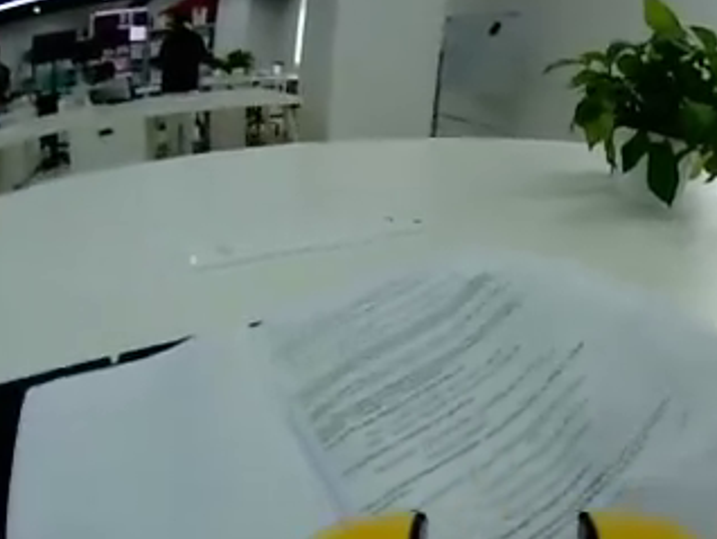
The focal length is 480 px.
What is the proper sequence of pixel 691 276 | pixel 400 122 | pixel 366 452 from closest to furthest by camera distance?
pixel 366 452 → pixel 691 276 → pixel 400 122

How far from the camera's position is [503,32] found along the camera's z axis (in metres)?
2.960

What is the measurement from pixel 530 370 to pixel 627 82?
648mm

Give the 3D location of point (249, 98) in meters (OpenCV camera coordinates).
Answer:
(-0.643, -0.915, 2.450)

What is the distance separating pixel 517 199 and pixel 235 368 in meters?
0.517

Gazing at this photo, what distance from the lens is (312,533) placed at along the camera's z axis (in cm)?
18.0

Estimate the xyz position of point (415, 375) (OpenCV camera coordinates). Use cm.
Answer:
(3.2, 6.2, 27.2)

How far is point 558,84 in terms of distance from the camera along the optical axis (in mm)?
2630

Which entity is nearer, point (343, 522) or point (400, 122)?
point (343, 522)

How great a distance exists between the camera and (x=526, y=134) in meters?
2.934

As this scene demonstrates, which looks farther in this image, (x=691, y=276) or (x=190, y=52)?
(x=190, y=52)

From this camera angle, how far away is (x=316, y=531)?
181 mm

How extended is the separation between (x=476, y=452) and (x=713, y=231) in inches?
25.34

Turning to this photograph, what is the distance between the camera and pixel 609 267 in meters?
0.444

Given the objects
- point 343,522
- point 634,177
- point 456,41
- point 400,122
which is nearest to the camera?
point 343,522

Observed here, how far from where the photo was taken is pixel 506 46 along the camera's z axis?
2957 millimetres

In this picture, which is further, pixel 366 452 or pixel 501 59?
pixel 501 59

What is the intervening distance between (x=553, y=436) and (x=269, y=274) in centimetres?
29.3

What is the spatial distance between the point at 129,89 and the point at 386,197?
3.911m

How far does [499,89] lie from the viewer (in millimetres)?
3085

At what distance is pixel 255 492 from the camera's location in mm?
202

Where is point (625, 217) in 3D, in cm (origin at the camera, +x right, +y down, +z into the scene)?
(38.8, -8.2, 61.8)

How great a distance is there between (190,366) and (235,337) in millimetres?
40
